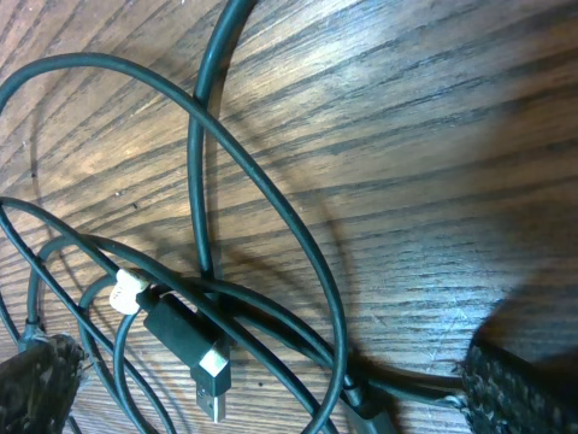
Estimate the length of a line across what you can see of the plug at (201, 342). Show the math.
Real size ≈ 1.4 cm
Edge pixels: (178, 358), (216, 333)
Size in the image = √((216 - 178)² + (358 - 333)²) = 45 px
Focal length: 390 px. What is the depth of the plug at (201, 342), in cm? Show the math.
Distance = focal length × real size / size in the image = 390 × 1.4 / 45 = 12.1 cm
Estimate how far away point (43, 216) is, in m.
0.143
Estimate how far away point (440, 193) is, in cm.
8.4
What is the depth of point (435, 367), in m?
0.102
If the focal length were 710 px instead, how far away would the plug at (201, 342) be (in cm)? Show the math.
Distance = focal length × real size / size in the image = 710 × 1.4 / 45 = 22.1 cm
